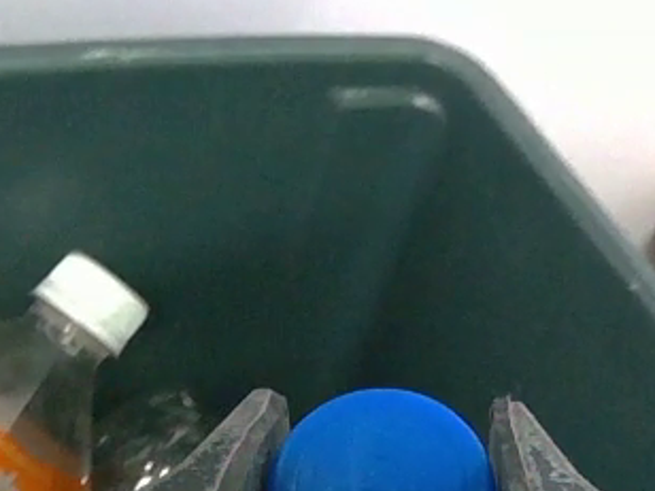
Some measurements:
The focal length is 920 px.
Input: What's the z-distance of the spot at (558, 94) from the camera?
[a] 0.264 meters
[b] 0.424 meters
Output: b
Input: Say the depth of the spot at (18, 183).
[a] 0.264 meters
[b] 0.120 meters
Output: a
Input: Checking: how far is the spot at (277, 487) from my camera right now?
[a] 0.070 meters
[b] 0.114 meters
[c] 0.043 meters
Output: b
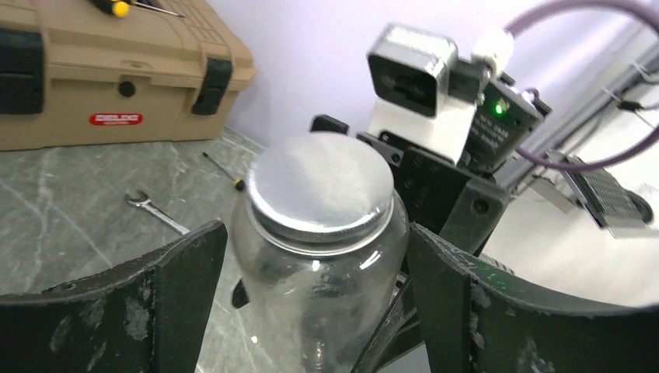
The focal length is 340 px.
Input: What's the z-distance of the spot at (548, 52) from the camera?
[a] 1.250 meters
[b] 0.668 meters
Output: b
Input: Say the depth of the spot at (437, 107).
[a] 0.177 meters
[b] 0.625 meters
[c] 0.333 meters
Output: a
Input: Checking: how far is the spot at (643, 310) from my camera right now?
[a] 0.071 meters
[b] 0.041 meters
Output: b
